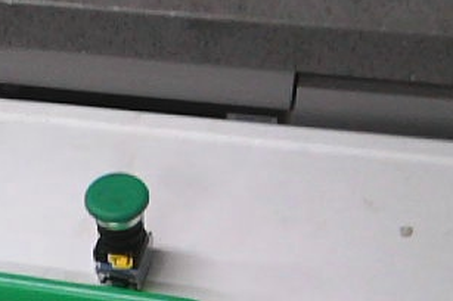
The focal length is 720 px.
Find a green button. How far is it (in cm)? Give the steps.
Pixel: (115, 196)
Endpoints: (86, 198), (148, 198)
Apparent size = 148 − 86 = 62 px
Actual size ≈ 3.6 cm
Depth = focal length × actual size / apparent size = 720 × 3.6 / 62 = 41.8 cm
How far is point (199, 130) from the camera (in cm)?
56.1
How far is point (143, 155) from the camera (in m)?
0.549
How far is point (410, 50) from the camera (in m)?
0.475
